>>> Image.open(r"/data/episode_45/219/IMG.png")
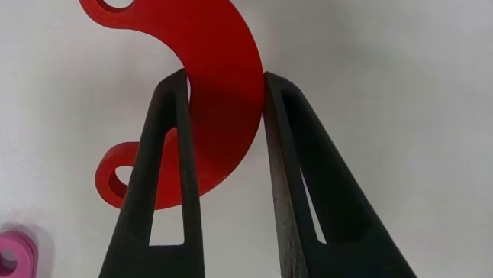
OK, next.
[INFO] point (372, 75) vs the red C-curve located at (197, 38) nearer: the red C-curve located at (197, 38)
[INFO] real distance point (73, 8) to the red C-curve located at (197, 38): 6 cm
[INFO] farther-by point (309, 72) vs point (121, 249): 9 cm
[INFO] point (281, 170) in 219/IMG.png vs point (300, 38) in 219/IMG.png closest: point (281, 170) in 219/IMG.png
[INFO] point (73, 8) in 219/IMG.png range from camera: 16 cm
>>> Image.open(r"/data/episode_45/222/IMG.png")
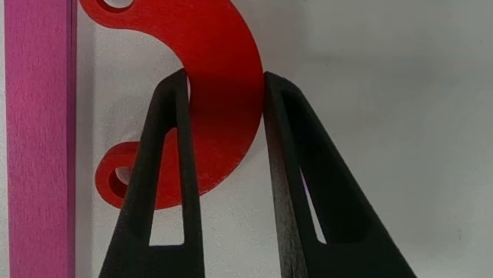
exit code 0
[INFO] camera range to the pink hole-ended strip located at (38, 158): 13 cm
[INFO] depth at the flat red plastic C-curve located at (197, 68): 12 cm
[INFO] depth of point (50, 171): 13 cm
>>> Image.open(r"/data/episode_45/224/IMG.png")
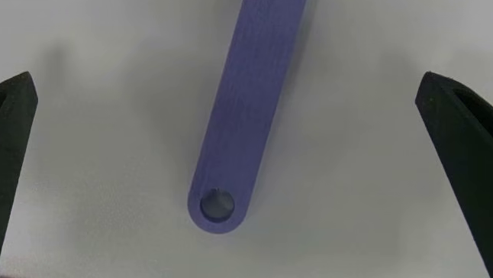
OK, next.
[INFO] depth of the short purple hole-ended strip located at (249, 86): 14 cm
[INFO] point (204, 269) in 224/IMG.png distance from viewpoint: 15 cm
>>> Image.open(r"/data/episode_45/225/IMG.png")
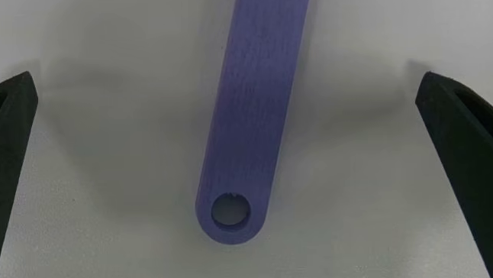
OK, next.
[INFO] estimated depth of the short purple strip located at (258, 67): 12 cm
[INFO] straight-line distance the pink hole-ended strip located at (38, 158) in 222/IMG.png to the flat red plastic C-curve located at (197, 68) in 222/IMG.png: 5 cm
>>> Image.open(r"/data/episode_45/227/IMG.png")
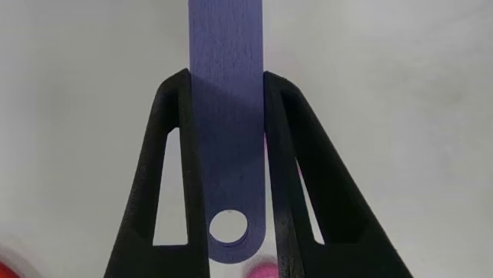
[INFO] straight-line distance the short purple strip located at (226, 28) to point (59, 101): 9 cm
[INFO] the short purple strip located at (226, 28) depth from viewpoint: 12 cm
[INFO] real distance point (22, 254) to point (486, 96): 19 cm
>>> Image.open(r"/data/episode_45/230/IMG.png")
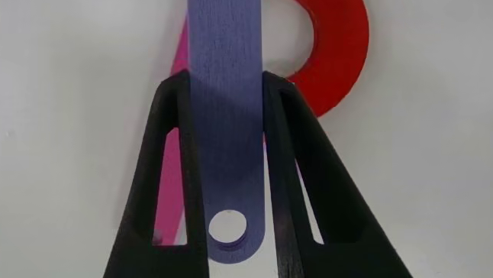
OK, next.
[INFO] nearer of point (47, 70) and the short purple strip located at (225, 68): the short purple strip located at (225, 68)
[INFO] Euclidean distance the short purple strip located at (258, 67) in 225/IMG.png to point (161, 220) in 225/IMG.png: 5 cm
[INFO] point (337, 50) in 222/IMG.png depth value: 14 cm
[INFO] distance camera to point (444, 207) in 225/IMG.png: 14 cm
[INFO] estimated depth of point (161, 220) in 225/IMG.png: 13 cm
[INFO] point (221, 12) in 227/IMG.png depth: 12 cm
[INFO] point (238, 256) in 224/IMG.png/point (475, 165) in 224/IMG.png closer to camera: point (475, 165) in 224/IMG.png
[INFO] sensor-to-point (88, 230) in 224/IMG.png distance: 15 cm
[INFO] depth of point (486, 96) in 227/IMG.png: 21 cm
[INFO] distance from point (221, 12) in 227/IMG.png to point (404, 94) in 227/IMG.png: 11 cm
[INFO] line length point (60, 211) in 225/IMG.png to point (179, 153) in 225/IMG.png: 4 cm
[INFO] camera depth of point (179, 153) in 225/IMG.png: 13 cm
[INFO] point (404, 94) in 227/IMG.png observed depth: 20 cm
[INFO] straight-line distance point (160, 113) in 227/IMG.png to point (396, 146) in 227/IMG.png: 12 cm
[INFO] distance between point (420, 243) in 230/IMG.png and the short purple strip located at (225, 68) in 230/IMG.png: 13 cm
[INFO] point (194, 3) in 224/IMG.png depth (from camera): 15 cm
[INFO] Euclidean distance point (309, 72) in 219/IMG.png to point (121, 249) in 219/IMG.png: 11 cm
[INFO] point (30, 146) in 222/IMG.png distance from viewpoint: 13 cm
